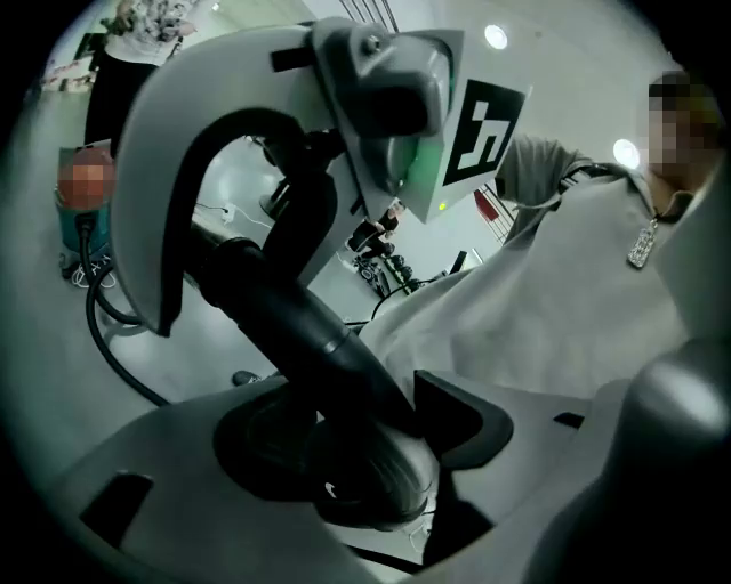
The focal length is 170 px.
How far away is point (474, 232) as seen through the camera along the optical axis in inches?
133.43

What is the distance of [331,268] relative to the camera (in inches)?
78.42

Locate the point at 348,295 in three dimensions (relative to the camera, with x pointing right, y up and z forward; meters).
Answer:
(-0.179, -0.082, 1.913)

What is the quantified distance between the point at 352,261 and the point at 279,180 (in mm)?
1803

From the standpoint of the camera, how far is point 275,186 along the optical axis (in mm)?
2139

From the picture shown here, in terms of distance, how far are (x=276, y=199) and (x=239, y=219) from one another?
30.28 inches

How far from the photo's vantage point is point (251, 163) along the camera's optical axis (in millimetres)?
1969

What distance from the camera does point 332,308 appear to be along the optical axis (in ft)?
5.17

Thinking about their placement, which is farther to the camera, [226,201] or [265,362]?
[226,201]

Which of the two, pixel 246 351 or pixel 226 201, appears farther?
pixel 226 201

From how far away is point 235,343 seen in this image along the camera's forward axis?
0.76 metres

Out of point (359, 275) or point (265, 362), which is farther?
point (359, 275)

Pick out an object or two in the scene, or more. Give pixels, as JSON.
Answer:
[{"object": "hose", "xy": [103, 346]}]

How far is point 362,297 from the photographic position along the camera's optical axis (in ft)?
7.07

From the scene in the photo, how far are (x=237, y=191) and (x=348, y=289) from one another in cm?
165.2

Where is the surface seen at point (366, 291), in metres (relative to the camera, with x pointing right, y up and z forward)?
(0.014, -0.038, 2.337)

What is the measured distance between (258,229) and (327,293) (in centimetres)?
88.0

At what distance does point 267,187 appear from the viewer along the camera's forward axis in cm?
193.9
